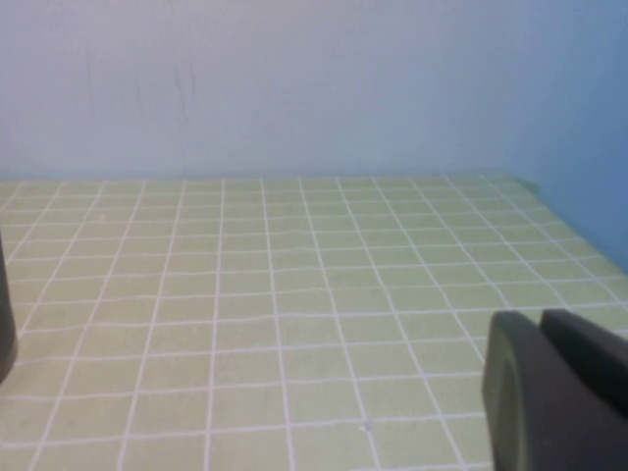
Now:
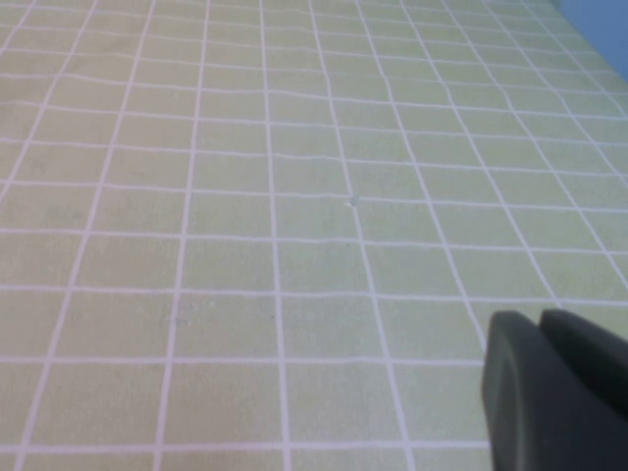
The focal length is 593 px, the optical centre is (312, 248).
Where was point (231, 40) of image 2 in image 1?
[242, 268]
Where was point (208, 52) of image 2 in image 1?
[222, 283]
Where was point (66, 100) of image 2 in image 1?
[94, 350]
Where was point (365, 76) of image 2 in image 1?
[367, 288]
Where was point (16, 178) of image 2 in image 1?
[48, 439]
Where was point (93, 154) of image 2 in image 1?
[119, 404]
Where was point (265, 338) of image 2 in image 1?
out of view
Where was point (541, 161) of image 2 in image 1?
hidden
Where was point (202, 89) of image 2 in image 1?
[218, 321]
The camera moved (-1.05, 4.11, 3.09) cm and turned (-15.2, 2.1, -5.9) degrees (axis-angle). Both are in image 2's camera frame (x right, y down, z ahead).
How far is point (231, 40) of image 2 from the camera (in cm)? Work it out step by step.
In image 1: (242, 268)
Lens distortion: small
With the camera's turn undone = (242, 268) rotated by (15.2, -2.1, 5.9) degrees = (224, 99)
Shift in y = 99 - 40 = 59 px
Pixels from centre = 99 - 248 = -149 px
Depth = (focal length * move down - pixels from centre * move ahead) / shift = (593 * 4.11 - (-149) * 3.09) / 59 = (2437.23 - (-460.41)) / 59 = 2897.64 / 59 = 49.1 cm
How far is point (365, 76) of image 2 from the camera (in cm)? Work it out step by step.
In image 1: (367, 288)
Lens distortion: small
With the camera's turn undone = (367, 288) rotated by (15.2, -2.1, 5.9) degrees = (350, 134)
Shift in y = 134 - 76 = 58 px
Pixels from centre = 134 - 248 = -114 px
Depth = (focal length * move down - pixels from centre * move ahead) / shift = (593 * 4.11 - (-114) * 3.09) / 58 = (2437.23 - (-352.26)) / 58 = 2789.49 / 58 = 48.1 cm
